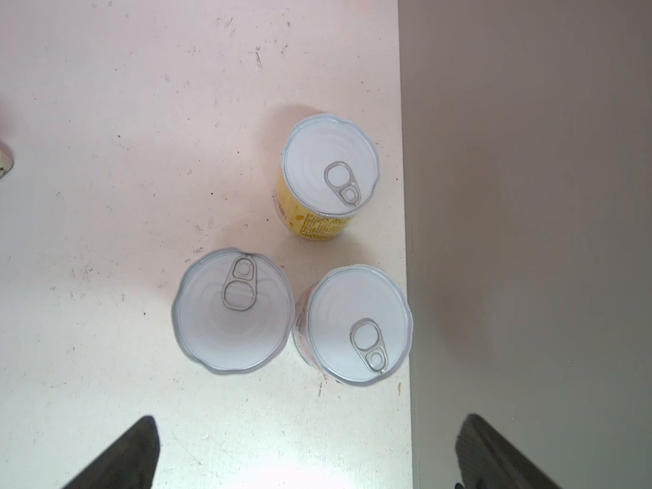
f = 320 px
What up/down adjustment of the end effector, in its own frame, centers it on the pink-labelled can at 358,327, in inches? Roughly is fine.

For the arm to point straight at the pink-labelled can at 358,327, its up/down shift in gripper coordinates is 2 inches down.

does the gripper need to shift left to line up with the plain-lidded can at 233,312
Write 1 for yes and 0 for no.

1

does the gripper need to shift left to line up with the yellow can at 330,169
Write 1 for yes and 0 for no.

0

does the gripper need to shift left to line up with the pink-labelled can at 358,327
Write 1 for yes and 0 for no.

0

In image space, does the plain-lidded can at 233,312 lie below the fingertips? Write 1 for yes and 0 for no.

0.

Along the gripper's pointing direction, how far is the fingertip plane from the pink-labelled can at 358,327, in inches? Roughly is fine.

For the fingertips to be even with the pink-labelled can at 358,327, the arm must advance 4 inches.

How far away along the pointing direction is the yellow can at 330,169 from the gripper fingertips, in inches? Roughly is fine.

The approach-axis offset between the TCP and the yellow can at 330,169 is 7 inches.

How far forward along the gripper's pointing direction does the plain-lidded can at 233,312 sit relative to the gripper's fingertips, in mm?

Along the tool axis, the plain-lidded can at 233,312 sits beyond the tool tip by 101 millimeters.

